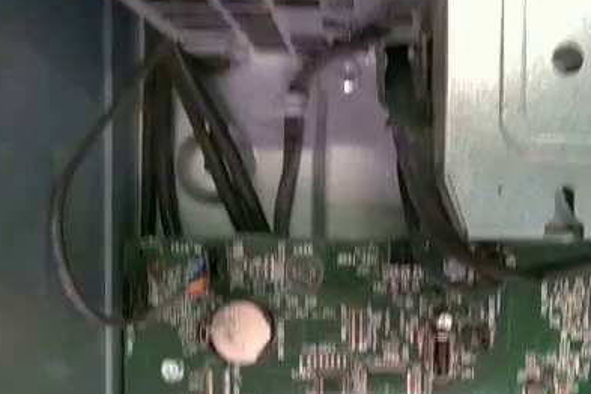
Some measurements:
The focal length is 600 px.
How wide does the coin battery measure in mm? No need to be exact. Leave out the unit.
20

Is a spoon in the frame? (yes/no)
no

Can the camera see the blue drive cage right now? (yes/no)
no

